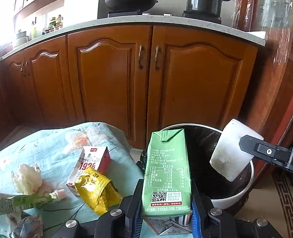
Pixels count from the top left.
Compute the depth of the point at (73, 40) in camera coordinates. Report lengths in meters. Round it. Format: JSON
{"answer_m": 0.62}
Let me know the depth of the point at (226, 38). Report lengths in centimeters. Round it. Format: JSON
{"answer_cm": 50}
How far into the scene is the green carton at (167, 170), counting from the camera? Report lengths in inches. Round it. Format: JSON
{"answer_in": 5}
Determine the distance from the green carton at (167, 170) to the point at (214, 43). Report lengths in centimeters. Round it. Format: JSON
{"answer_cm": 59}
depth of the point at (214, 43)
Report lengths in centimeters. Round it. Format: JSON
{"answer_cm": 53}
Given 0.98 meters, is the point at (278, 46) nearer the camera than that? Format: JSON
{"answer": true}
